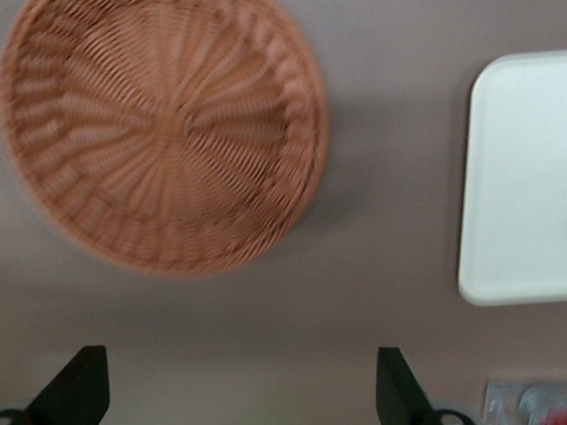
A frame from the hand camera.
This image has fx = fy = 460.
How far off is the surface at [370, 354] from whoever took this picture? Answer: Around 22.2 inches.
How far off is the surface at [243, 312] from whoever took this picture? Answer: Around 21.4 inches.
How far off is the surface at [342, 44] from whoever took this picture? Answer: Around 16.7 inches.
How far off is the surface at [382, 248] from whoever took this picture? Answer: Around 20.0 inches.
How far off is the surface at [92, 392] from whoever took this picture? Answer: Around 5.4 inches.
